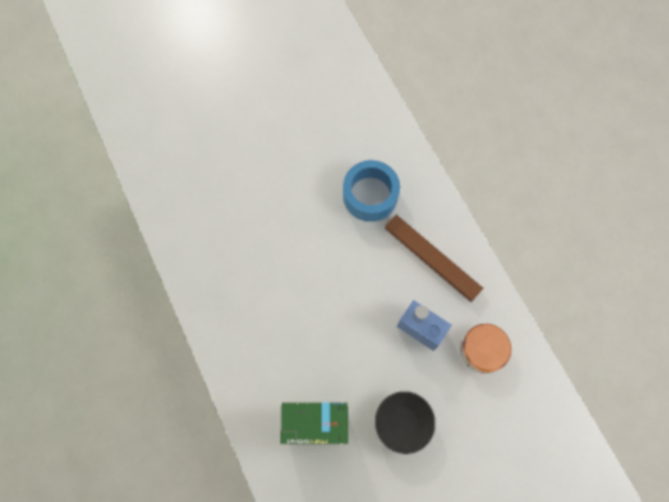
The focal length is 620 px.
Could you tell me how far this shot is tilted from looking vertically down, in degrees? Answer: 17
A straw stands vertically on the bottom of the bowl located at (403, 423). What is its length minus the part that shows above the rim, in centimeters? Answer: 3.3
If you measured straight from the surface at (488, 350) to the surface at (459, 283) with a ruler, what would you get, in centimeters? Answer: 13.0
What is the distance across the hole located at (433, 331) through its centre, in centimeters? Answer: 2.2
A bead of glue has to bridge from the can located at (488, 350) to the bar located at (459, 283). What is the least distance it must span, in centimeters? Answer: 4.4
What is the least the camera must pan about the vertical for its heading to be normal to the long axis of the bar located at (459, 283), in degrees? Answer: 43
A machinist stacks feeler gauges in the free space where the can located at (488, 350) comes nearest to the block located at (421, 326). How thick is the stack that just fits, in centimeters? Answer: 3.0
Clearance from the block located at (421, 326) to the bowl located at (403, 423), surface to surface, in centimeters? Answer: 8.5
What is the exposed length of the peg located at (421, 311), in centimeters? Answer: 3.9
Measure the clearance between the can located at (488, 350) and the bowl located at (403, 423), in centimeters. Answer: 10.0
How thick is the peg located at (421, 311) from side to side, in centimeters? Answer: 2.2
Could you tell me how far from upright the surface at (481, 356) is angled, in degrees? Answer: 90
